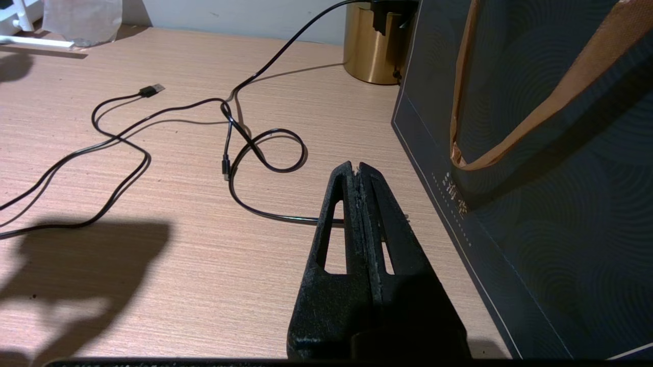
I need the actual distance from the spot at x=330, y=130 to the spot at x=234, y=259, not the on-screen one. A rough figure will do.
Approx. 21 cm.
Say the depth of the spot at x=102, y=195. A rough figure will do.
Approx. 35 cm.
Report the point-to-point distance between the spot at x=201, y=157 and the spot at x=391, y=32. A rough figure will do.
Approx. 31 cm.
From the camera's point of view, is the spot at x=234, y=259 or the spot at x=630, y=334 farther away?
The spot at x=234, y=259.
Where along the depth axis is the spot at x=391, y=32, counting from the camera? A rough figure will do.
Approx. 46 cm.
